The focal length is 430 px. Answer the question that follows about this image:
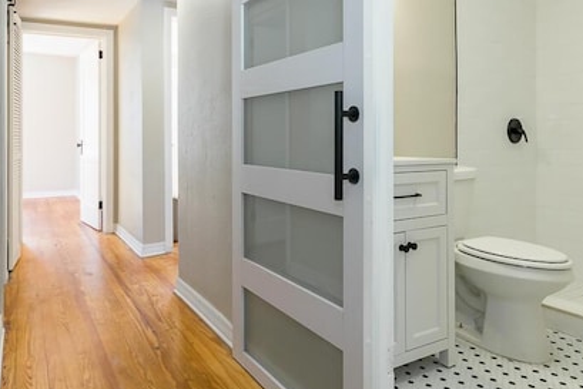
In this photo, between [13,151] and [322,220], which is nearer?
[322,220]

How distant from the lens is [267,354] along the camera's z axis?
1887 mm

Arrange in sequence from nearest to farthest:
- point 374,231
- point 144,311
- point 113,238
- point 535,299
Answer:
point 374,231 → point 535,299 → point 144,311 → point 113,238

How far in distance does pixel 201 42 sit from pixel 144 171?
1638mm

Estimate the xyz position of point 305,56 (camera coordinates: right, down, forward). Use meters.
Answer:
(0.05, -0.49, 1.50)

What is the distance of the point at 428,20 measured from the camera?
2.45 meters

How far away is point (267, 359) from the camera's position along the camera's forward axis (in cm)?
189

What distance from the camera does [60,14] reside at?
3.97m

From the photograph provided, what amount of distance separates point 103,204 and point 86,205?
69 centimetres

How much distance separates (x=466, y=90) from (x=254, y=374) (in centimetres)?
200

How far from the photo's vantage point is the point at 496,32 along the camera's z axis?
112 inches

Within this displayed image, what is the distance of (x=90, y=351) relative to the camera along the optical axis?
209 centimetres

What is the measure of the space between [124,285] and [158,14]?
2321mm

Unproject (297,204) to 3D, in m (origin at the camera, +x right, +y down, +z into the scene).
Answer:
(0.02, 0.03, 1.61)

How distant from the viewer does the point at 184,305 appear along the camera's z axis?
2.71 meters

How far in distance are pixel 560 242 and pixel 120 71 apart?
413cm

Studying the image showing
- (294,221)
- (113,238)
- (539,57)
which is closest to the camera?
(294,221)

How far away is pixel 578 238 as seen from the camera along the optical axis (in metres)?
3.05

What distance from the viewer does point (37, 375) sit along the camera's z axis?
1.86 m

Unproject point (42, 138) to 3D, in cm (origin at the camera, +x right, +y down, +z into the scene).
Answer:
(-420, -94, 698)

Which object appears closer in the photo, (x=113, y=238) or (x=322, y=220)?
(x=322, y=220)

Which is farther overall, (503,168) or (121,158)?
(121,158)

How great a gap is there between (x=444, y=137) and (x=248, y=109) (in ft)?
4.12
